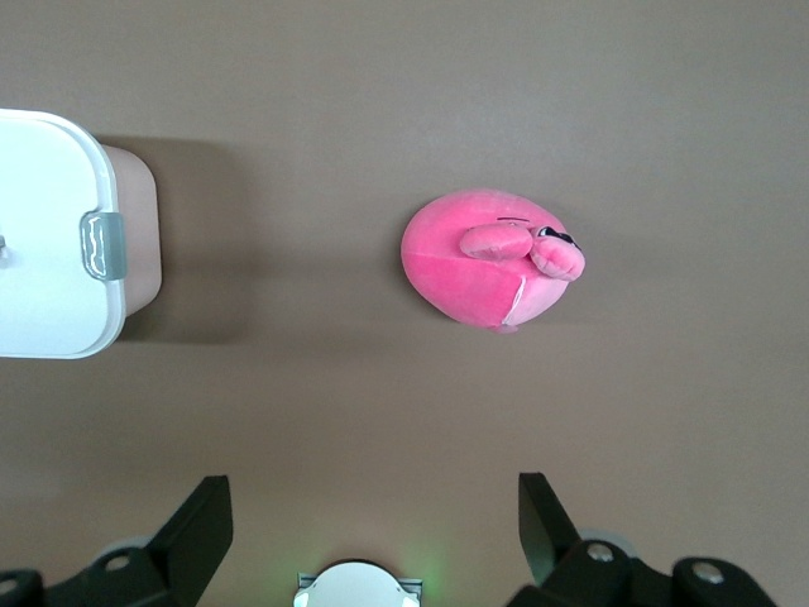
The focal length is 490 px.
If the robot grabbed at the view's centre and missed the lid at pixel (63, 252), which way should the next attempt move, left or right?
Options: right | left
-> left
Which direction word would mislead someone about where the lid is relative to the toy, left or right?
Options: left | right
-> right
